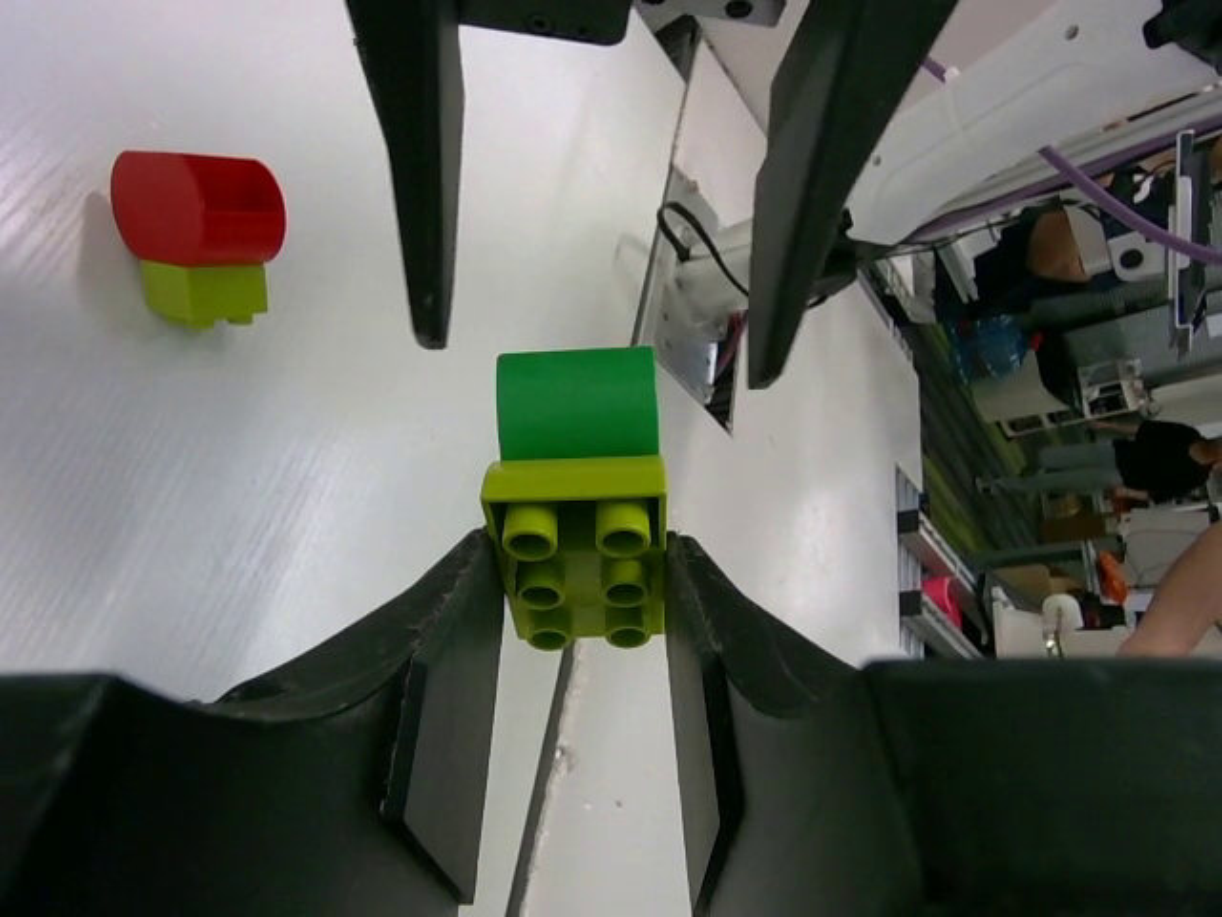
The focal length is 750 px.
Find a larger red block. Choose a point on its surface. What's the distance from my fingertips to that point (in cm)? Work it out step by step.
Where the fingertips would meet: pixel (584, 552), depth ~ 14.9 cm
Larger red block: pixel (188, 211), depth ~ 25.3 cm
Forward = object depth - fingertip depth = 25.3 - 14.9 = 10.4 cm
Right of the fingertips ~ -14.0 cm
Down from the fingertips ~ -10.3 cm
Straight-line distance = sqrt(forward**2 + right**2 + down**2) = sqrt(10.4**2 + (-14.0)**2 + (-10.3)**2) = 20.3 cm
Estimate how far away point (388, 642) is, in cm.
9.1
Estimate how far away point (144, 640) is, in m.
0.26
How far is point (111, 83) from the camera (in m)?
0.29
